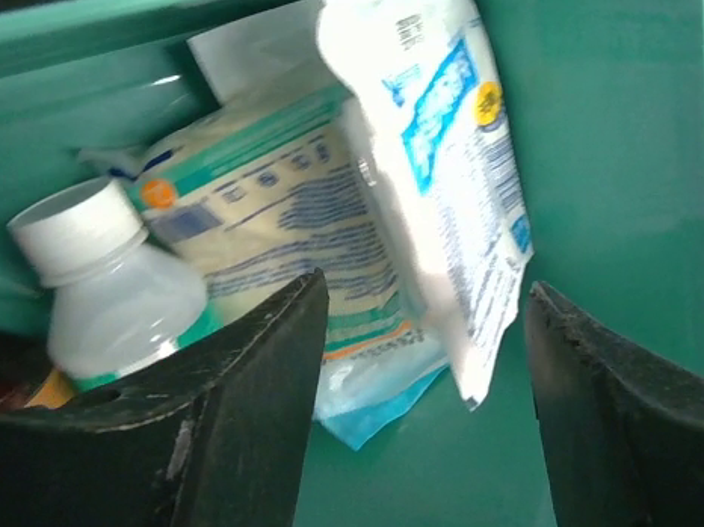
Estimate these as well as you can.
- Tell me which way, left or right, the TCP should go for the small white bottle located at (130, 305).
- Left.
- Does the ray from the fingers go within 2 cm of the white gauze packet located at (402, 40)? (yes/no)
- No.
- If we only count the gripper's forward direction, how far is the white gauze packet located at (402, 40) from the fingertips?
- Around 5.4 cm.
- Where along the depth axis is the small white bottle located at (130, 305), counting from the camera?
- Around 16.2 cm.
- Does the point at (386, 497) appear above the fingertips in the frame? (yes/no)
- No.
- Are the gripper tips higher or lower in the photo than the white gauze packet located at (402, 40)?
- Lower.
